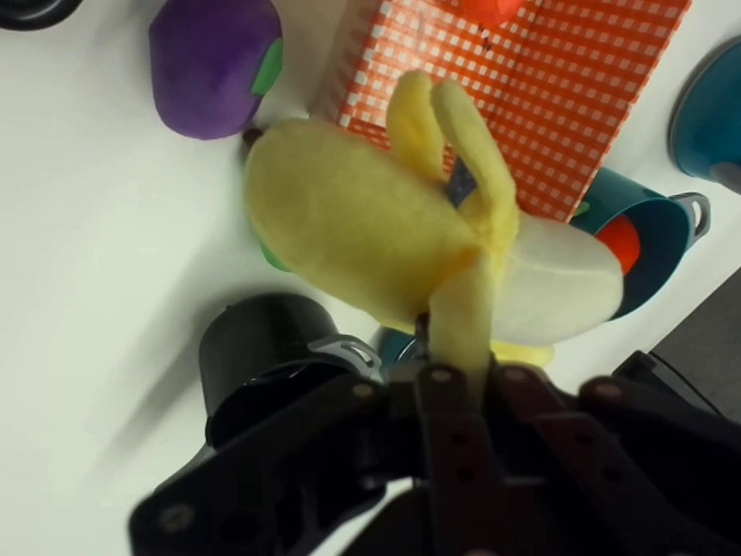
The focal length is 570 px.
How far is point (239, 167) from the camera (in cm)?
38.0
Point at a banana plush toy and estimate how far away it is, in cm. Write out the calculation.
Location: (512, 279)
Opposite edges: (351, 303), (505, 163)
Size in pixels = sqrt((505 - 351)**2 + (303 - 163)**2) = 208 px
Physical size ~ 5.9 cm
Distance = focal length * physical size / size in pixels = 570 * 5.9 / 208 = 16.2 cm
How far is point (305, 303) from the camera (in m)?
0.433
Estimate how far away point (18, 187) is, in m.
0.337
